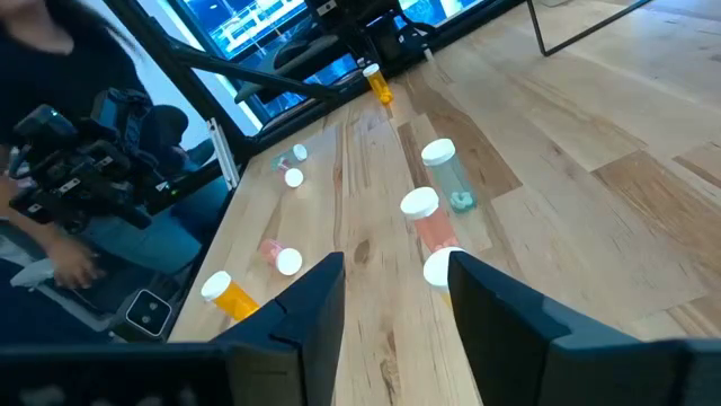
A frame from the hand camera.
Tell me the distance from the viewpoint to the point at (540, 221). About 0.263 meters.
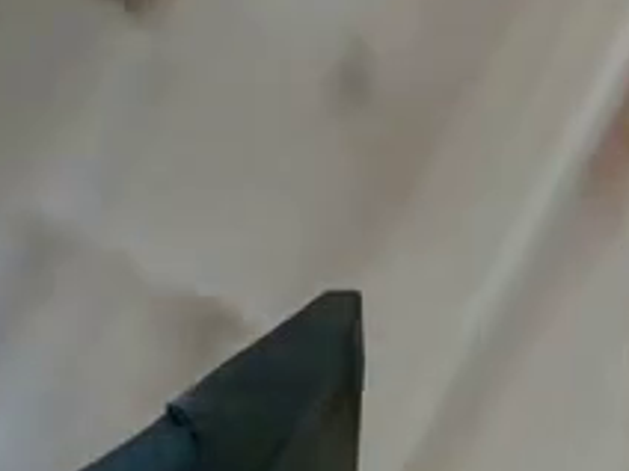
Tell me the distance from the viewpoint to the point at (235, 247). About 0.196 meters.
